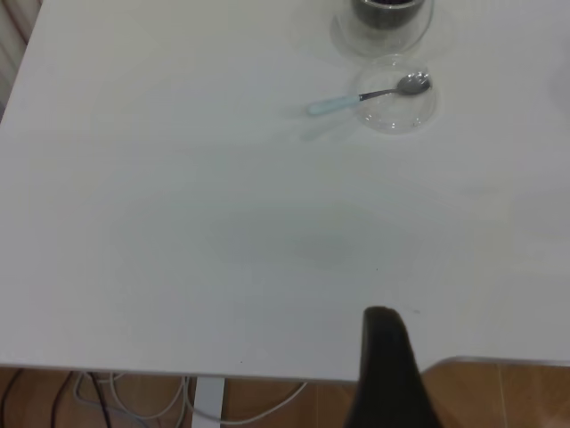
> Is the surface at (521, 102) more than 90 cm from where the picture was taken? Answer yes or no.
No
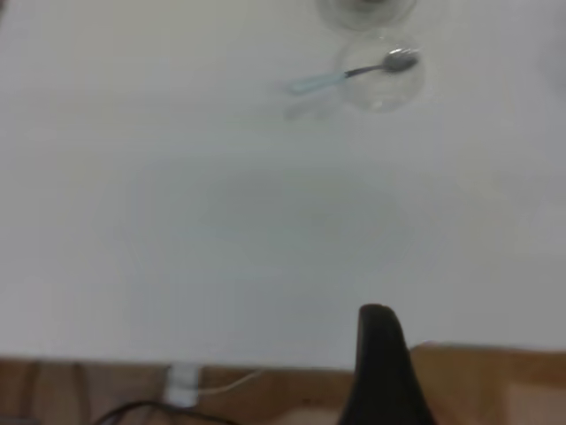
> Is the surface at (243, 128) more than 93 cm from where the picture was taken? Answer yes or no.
No
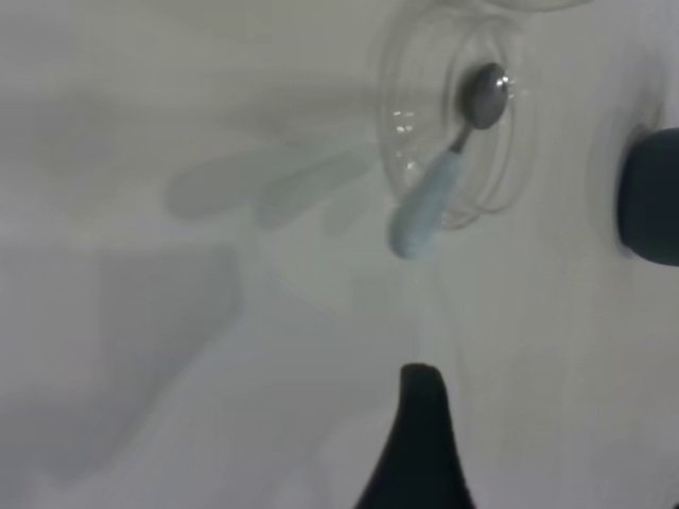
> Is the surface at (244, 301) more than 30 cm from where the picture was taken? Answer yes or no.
No
